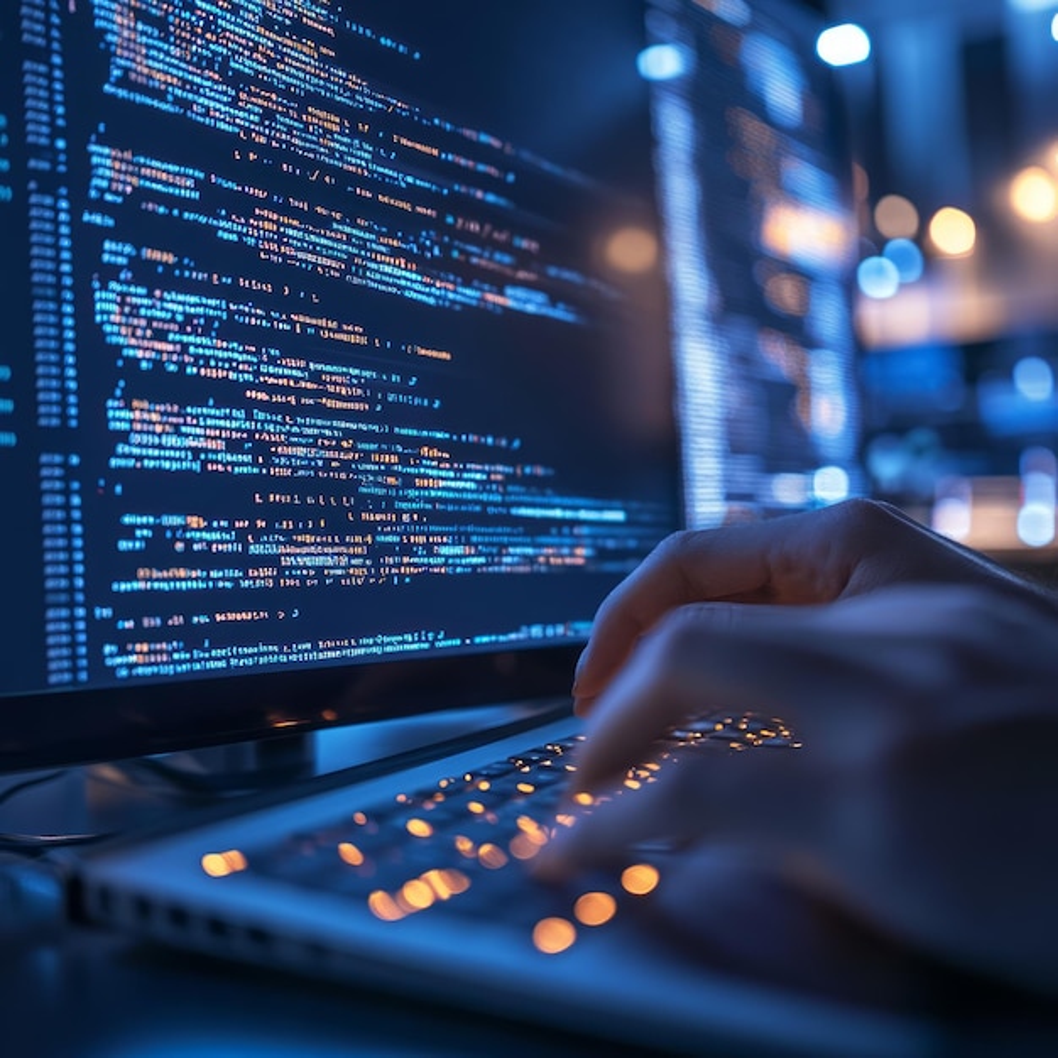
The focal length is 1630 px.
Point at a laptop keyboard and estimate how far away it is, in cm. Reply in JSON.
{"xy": [482, 837], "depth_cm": 58.4}
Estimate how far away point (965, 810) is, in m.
0.503
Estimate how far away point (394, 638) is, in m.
0.824
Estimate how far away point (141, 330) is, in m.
0.702
